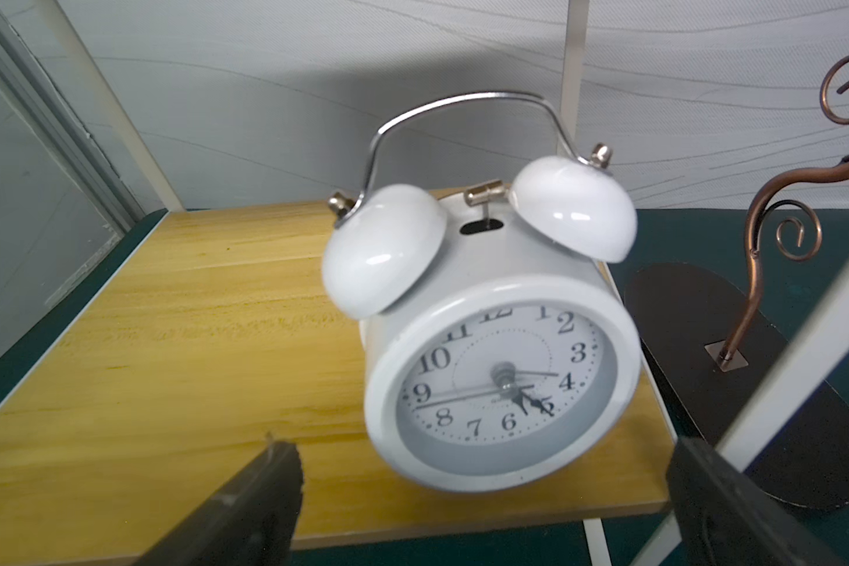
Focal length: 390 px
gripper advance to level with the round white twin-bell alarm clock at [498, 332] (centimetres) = 3.0
